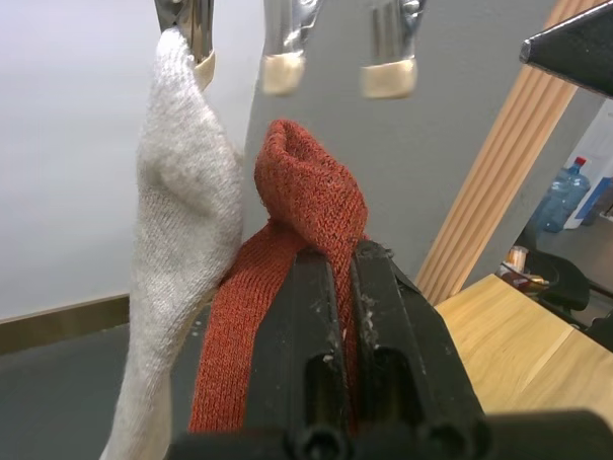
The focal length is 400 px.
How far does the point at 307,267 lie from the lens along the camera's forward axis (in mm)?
79

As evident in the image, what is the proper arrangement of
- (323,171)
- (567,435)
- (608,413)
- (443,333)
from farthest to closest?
(608,413), (323,171), (443,333), (567,435)

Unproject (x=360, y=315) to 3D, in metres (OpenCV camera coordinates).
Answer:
(0.009, 0.015, 0.068)

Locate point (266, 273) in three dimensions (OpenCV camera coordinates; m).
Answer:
(-0.010, 0.011, 0.100)

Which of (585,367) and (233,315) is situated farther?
(585,367)

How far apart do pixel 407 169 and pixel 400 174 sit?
1.3 centimetres

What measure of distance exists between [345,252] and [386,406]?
0.033m

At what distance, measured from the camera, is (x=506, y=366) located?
36.1cm

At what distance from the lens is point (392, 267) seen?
0.081 metres

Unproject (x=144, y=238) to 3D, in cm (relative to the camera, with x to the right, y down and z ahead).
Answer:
(-4.8, 0.3, 11.8)

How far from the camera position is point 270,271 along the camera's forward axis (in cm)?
10.0

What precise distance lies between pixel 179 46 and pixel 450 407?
0.331 ft

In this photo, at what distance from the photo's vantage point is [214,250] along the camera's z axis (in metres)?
0.111

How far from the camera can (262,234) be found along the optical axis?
0.108 m

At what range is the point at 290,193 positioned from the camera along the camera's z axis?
9.2 cm

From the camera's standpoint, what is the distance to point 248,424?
0.060 m

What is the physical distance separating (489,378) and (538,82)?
25.5 cm

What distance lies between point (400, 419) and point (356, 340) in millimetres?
16

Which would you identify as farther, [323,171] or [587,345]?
[587,345]

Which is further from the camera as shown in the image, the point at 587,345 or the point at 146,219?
the point at 587,345

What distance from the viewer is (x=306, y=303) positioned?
0.227 ft

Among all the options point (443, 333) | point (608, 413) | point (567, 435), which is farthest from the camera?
point (608, 413)

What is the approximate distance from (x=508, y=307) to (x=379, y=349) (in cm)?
45.0
